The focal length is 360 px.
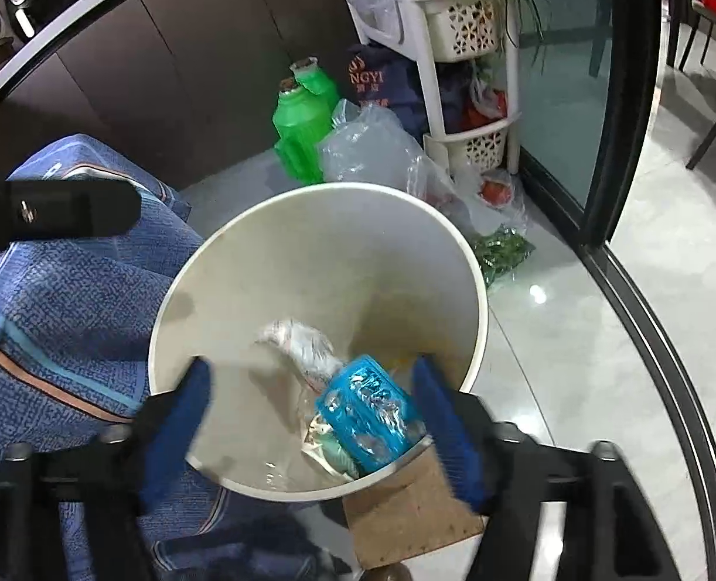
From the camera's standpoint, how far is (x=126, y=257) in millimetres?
201

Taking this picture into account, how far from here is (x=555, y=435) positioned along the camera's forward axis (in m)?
0.52

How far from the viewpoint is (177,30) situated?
707 millimetres

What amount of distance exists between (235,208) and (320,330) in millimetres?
794

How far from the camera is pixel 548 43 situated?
1.868 ft

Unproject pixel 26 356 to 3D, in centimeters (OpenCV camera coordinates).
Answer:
(-14.7, 3.3, 11.0)

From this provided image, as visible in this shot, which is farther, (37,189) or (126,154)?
(126,154)

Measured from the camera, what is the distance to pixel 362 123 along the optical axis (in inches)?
21.59

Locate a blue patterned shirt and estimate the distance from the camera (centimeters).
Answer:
(48,303), 12.6 centimeters

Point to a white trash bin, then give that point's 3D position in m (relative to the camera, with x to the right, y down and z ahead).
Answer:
(324, 215), at (-0.024, -0.054, 0.259)

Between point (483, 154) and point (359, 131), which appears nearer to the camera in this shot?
point (359, 131)

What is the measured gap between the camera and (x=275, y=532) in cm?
49.3

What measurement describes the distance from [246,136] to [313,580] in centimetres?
118.6

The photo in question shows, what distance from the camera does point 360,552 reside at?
12.06 inches

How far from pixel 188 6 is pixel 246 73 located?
28.1 centimetres

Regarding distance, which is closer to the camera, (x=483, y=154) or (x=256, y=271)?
(x=256, y=271)

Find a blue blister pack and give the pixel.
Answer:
[368,420]

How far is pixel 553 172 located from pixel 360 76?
0.49 metres

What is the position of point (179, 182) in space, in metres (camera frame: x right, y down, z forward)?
(-0.606, -0.372, 1.091)

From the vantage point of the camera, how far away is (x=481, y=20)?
471 mm

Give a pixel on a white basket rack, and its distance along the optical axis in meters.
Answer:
(464, 28), 0.482 meters
